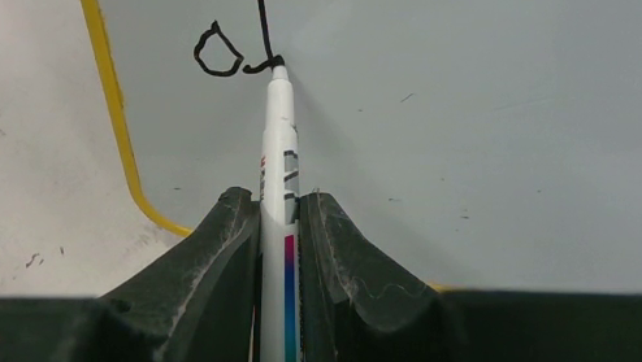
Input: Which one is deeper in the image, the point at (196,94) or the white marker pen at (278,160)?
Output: Of the pair the white marker pen at (278,160) and the point at (196,94), the one farther out is the point at (196,94).
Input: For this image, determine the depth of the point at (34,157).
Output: Seen from the camera, the point at (34,157) lies at a depth of 304 mm.
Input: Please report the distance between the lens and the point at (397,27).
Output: The estimated depth of the point at (397,27) from the camera is 162 mm.
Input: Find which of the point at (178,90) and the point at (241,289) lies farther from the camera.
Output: Between the point at (178,90) and the point at (241,289), the greater distance from the camera belongs to the point at (178,90).
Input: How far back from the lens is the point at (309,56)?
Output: The range from the camera to the point at (309,56) is 175 mm.
